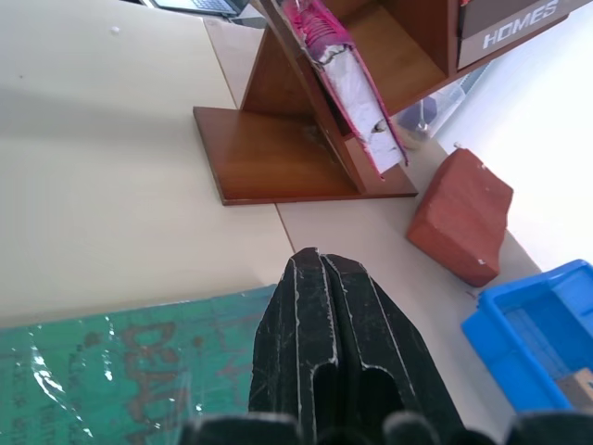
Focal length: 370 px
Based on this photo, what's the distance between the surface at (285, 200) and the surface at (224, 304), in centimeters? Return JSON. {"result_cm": 16.7}
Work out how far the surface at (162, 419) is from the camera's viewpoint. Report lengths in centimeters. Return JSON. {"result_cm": 22.9}
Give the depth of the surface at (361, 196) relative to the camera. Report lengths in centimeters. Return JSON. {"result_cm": 48.4}
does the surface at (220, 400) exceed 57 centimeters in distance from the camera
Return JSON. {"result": false}
